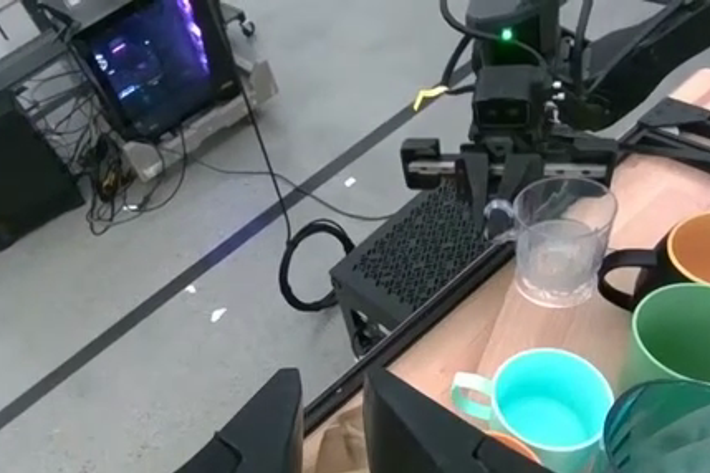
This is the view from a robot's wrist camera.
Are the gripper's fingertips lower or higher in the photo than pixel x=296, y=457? In the photo, the gripper's fingertips appear higher than pixel x=296, y=457.
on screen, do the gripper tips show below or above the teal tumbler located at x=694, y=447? The gripper tips appear above the teal tumbler located at x=694, y=447 in the frame.
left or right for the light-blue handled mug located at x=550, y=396 Right!
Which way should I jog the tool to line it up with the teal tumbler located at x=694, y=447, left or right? The answer is right.
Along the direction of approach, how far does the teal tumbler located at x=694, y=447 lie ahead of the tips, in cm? Approx. 20.5 centimetres.
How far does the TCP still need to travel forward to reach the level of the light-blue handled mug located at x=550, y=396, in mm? Estimated 303 millimetres.
